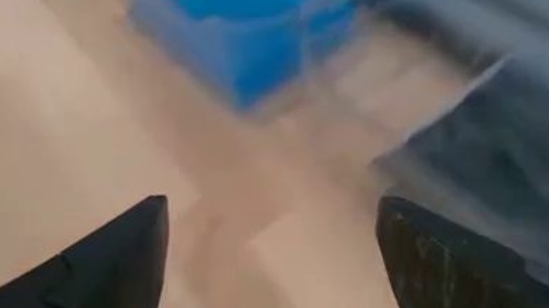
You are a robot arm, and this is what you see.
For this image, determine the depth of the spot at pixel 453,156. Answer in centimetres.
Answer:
33.4
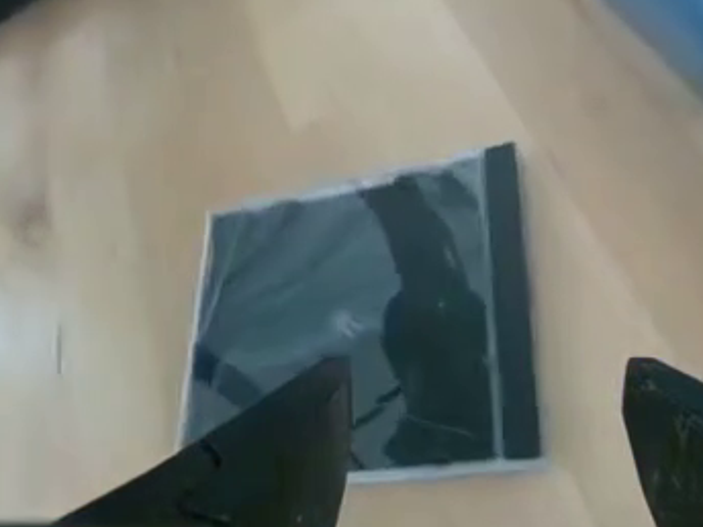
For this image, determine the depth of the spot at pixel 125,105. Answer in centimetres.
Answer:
40.0
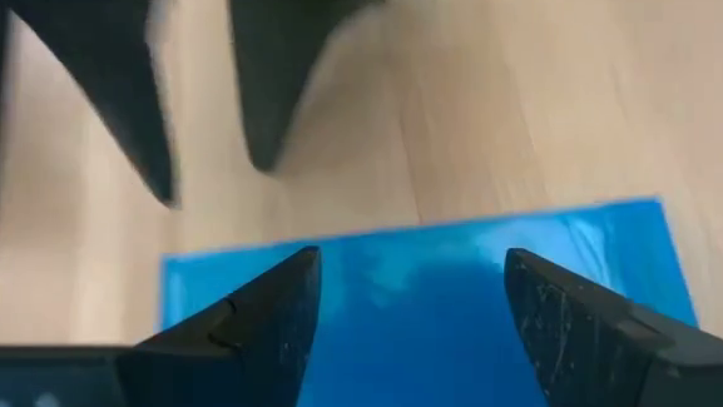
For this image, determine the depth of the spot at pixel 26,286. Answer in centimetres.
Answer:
16.5
